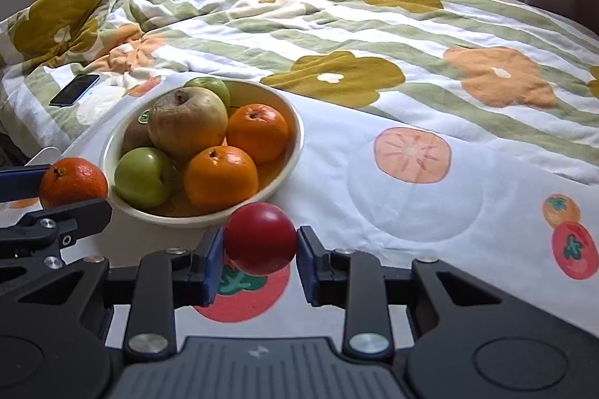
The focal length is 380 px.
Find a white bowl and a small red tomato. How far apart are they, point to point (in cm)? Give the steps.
White bowl: at (245, 93), depth ≈ 41.7 cm
Small red tomato: at (258, 235), depth ≈ 14.3 cm
Gap in the image plane ≈ 9.3 cm
Depth gap = 41.7 - 14.3 = 27.4 cm
Distance = sqrt(gap in the image plane^2 + depth gap^2) = sqrt(9.3^2 + 27.4^2) = 28.9 cm
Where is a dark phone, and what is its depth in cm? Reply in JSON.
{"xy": [65, 98], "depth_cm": 85.3}
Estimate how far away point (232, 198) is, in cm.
29.2
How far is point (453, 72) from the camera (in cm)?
74.3
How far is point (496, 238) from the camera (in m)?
0.269
